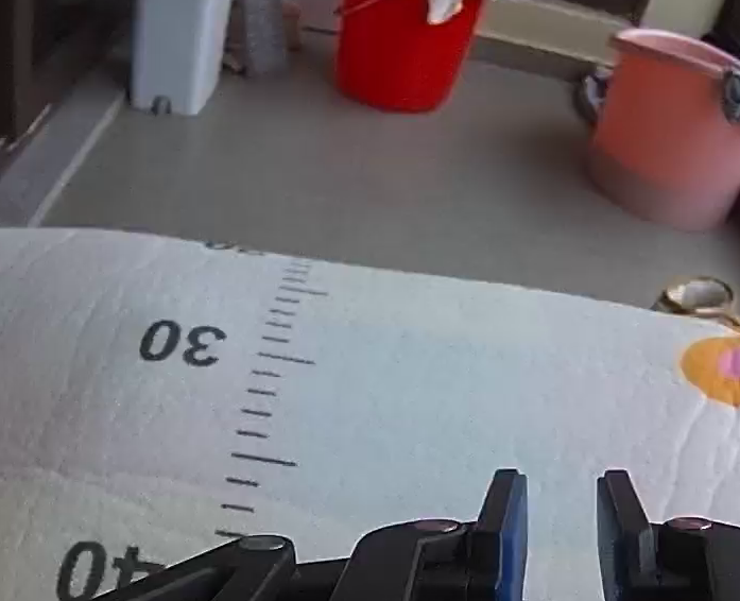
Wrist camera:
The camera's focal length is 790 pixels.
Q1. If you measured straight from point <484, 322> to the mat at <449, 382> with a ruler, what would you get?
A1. 1.7 inches

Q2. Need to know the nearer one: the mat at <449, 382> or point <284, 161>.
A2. the mat at <449, 382>

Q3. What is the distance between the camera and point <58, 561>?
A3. 8.3 inches

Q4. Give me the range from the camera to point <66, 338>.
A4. 11.7 inches

